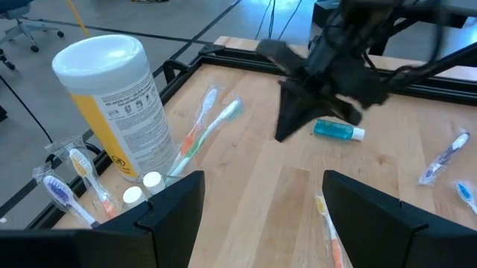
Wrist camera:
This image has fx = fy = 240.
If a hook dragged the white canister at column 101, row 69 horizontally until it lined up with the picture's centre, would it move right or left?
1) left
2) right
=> 2
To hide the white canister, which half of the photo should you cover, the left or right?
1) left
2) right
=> 1
